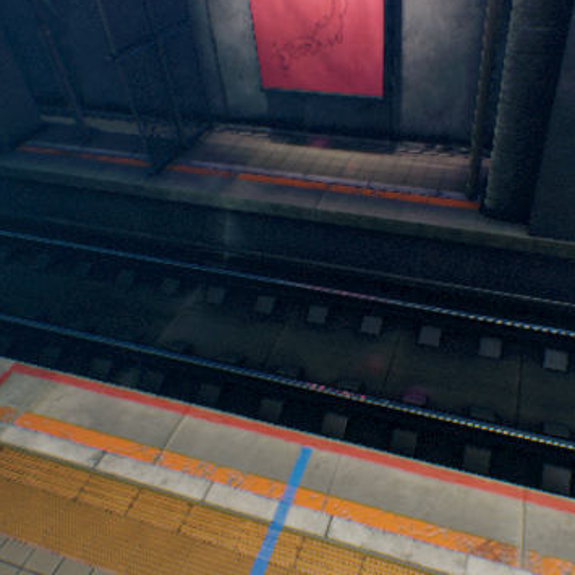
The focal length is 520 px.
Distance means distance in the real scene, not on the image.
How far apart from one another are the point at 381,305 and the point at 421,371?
144 centimetres

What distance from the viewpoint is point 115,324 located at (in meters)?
9.89

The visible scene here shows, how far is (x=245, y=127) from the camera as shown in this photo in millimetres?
12321

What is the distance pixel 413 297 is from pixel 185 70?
7511mm

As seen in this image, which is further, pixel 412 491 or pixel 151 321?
pixel 151 321

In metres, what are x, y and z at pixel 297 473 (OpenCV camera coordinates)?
(0.15, 2.03, 5.91)

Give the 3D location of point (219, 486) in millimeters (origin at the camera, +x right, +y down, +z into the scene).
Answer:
(-683, 2128, 5939)

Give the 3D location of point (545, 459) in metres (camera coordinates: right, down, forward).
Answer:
(3.46, 2.29, 6.68)

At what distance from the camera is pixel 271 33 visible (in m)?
9.96

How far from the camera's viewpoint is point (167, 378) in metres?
8.70

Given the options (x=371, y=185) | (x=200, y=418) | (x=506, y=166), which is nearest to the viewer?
(x=200, y=418)

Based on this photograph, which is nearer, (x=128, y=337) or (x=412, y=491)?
(x=412, y=491)

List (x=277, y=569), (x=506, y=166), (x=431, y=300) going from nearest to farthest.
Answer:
(x=277, y=569), (x=506, y=166), (x=431, y=300)

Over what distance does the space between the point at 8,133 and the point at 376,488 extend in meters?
11.7

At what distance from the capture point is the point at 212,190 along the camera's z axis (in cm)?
1062

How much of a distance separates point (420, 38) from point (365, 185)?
9.95 ft

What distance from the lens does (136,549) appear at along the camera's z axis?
5595 millimetres

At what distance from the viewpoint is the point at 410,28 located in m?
9.42

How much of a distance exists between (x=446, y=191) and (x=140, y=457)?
22.5 feet

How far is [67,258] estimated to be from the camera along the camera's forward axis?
11592 mm

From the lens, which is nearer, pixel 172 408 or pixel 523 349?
pixel 172 408

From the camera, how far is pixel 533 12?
648 centimetres

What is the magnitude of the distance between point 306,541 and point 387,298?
178 inches
